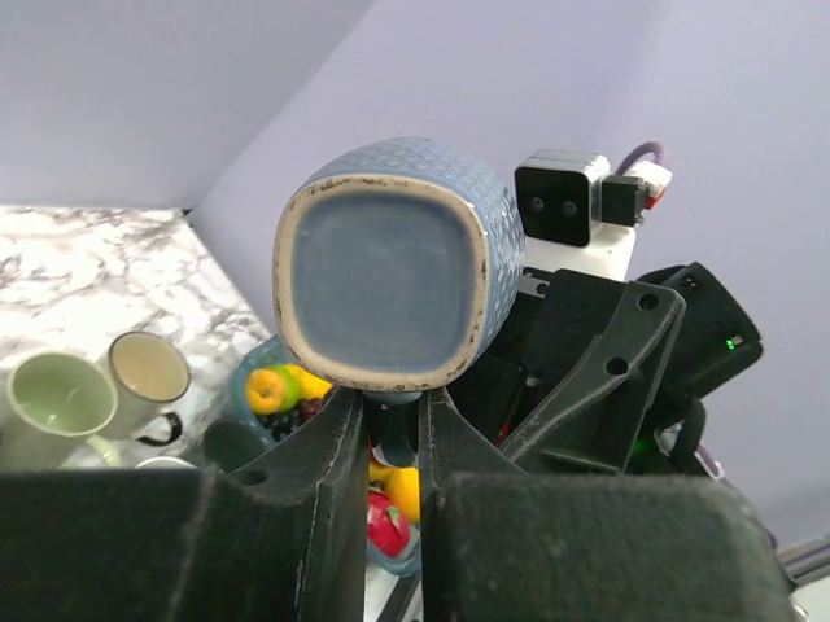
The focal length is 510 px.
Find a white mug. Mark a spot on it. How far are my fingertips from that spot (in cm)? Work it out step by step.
Where the fingertips would meet: pixel (396, 381), depth ≈ 14.9 cm
White mug: pixel (148, 369), depth ≈ 53.6 cm
Forward = object depth − fingertip depth = 53.6 − 14.9 = 38.7 cm
Right of the fingertips ≈ -28.0 cm
Down from the fingertips ≈ 3.7 cm
Straight-line distance = √(forward² + right² + down²) = √(38.7² + (-28.0)² + 3.7²) = 47.9 cm
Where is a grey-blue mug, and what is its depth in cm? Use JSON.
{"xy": [398, 245], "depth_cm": 9.5}
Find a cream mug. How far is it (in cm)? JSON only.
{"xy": [59, 401], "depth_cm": 49.8}
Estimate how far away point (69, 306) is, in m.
0.606
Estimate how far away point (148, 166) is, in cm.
75.1
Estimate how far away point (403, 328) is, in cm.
9.9
